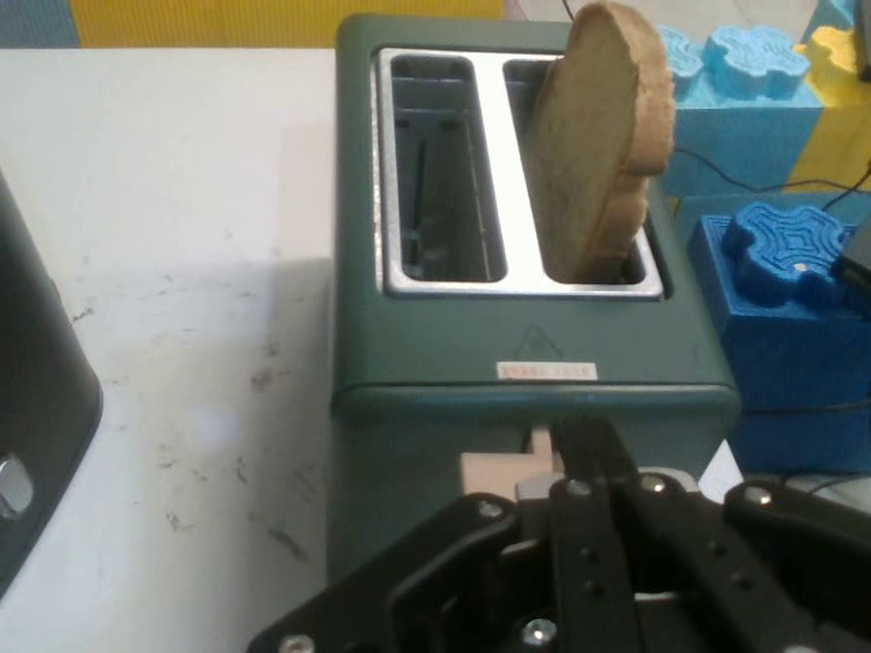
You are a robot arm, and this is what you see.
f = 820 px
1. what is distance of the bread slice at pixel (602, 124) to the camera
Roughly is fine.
Its depth is about 29 centimeters.
